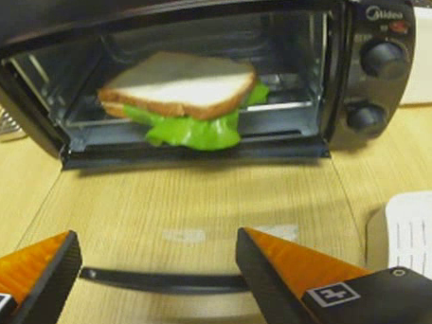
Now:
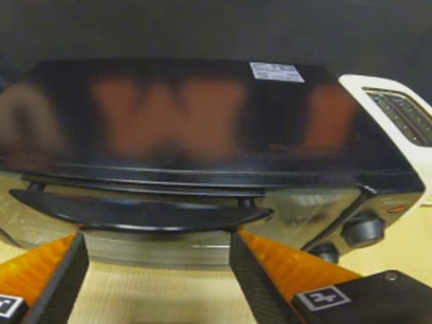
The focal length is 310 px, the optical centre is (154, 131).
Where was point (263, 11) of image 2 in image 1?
out of view
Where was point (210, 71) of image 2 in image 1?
out of view
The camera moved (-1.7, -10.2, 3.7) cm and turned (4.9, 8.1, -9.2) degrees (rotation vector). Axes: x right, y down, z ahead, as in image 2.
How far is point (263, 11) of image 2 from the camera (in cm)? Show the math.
In image 1: out of view, so can't triangulate
Depth by eye ≈ 55.6 cm
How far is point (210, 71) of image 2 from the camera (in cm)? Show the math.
In image 1: out of view, so can't triangulate
Depth by eye ≈ 29.6 cm
